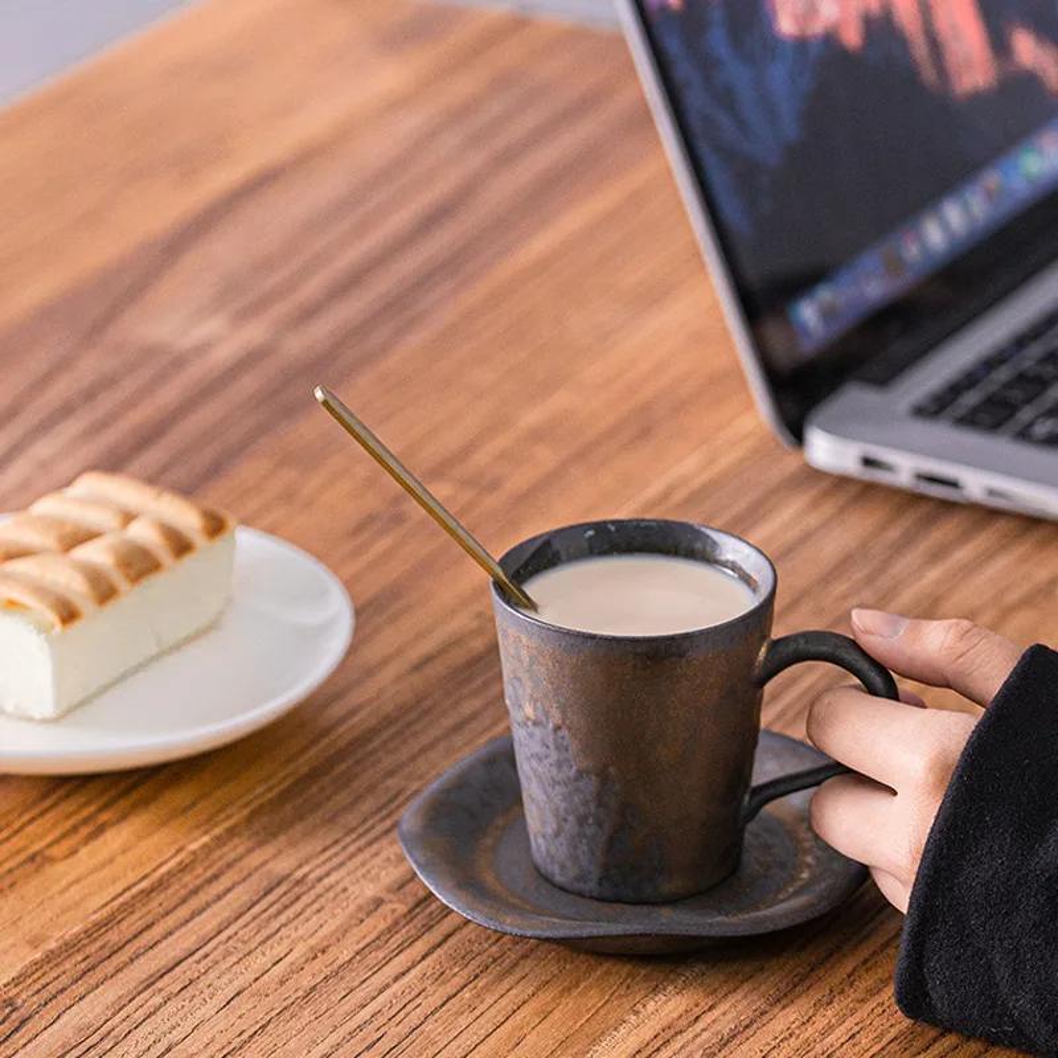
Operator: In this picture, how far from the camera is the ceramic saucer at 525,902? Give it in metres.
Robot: 0.854 m
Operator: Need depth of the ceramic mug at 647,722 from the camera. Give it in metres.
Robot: 0.817 m
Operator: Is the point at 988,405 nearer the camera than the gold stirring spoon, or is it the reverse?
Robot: the gold stirring spoon
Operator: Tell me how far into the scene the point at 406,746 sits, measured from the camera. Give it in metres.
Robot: 0.957 m
